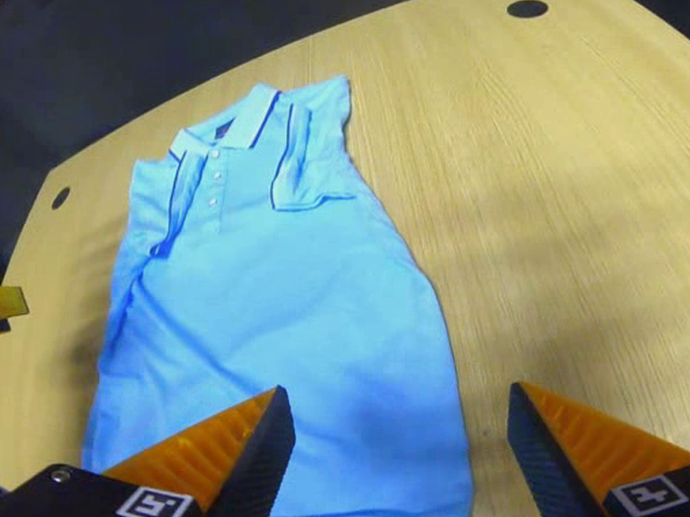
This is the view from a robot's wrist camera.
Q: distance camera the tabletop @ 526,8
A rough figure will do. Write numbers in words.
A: forty-three centimetres
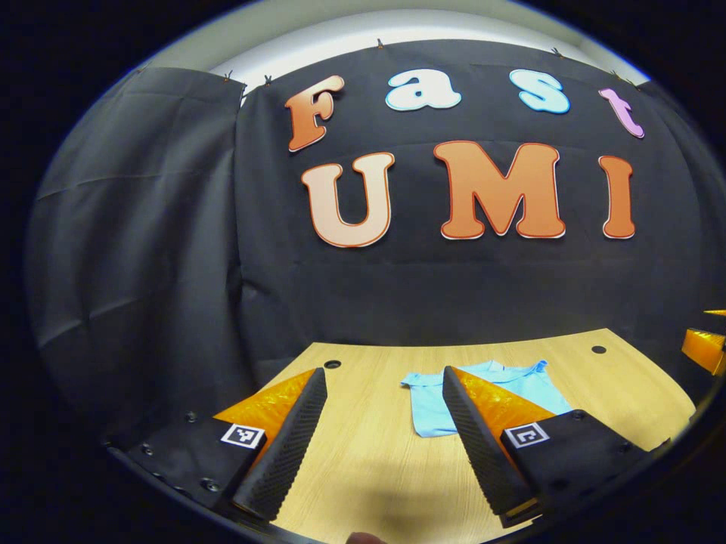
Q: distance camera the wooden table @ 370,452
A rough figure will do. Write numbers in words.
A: thirty-three centimetres
